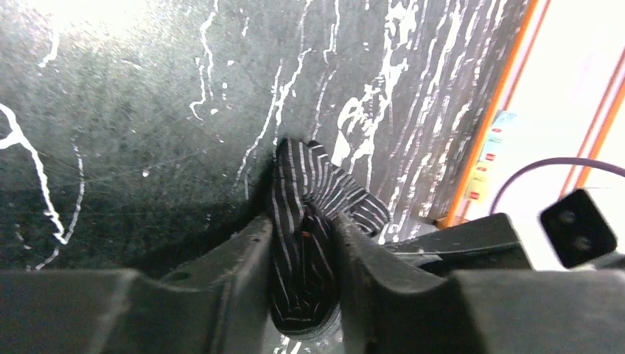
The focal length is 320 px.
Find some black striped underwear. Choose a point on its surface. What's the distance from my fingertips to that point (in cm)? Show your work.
Where the fingertips would meet: at (301, 218), depth ≈ 14.9 cm
Black striped underwear: at (315, 192), depth ≈ 14.7 cm
Ahead = object depth - fingertip depth = 14.7 - 14.9 = -0.2 cm
Right of the fingertips ≈ 0.7 cm
Down from the fingertips ≈ -1.2 cm
Straight-line distance = sqrt(ahead^2 + right^2 + down^2) = sqrt((-0.2)^2 + 0.7^2 + (-1.2)^2) = 1.4 cm
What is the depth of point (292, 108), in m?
0.14
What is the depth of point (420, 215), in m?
0.43
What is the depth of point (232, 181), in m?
0.12
